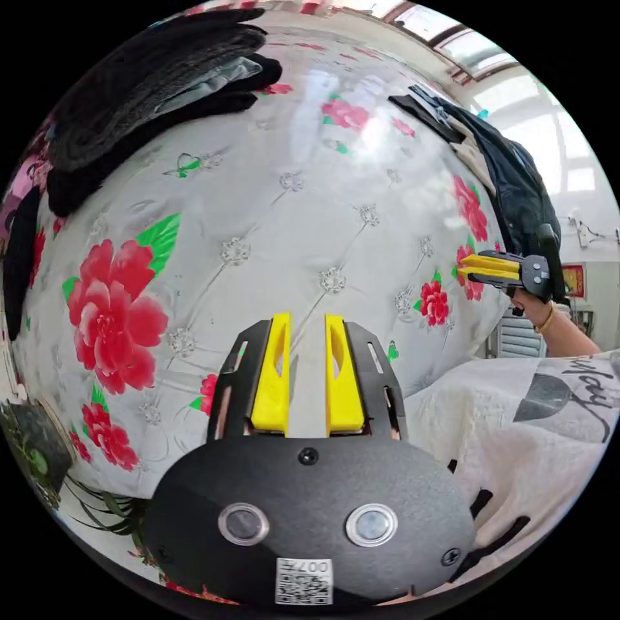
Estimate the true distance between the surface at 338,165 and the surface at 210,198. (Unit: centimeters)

Somewhere around 18.5 centimeters.

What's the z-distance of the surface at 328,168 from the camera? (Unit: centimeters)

Looks like 20.9 centimeters.

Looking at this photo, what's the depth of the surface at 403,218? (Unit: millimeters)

The surface at 403,218 sits about 244 millimeters away.

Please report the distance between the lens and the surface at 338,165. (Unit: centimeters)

Looks like 21.3 centimeters.

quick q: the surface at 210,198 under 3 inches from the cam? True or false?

false

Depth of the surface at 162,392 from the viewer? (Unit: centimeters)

Somewhere near 16.4 centimeters.

